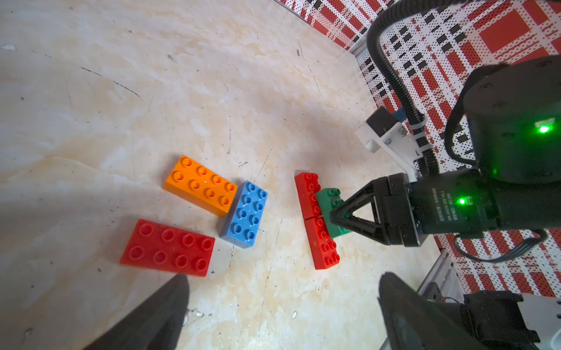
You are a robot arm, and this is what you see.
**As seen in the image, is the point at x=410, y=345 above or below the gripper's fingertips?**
The point at x=410, y=345 appears below the gripper's fingertips in the image.

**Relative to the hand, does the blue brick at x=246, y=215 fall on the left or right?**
It's left for the blue brick at x=246, y=215.

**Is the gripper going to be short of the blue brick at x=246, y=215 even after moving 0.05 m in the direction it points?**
yes

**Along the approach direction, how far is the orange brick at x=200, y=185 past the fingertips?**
About 10.5 cm along the axis.

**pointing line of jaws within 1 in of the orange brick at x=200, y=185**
no

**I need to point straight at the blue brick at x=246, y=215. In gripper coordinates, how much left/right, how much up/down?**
It's 3.8 cm to the left and 4.3 cm down.

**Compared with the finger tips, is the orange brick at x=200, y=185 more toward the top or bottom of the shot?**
The orange brick at x=200, y=185 is closer to the top edge than the finger tips.

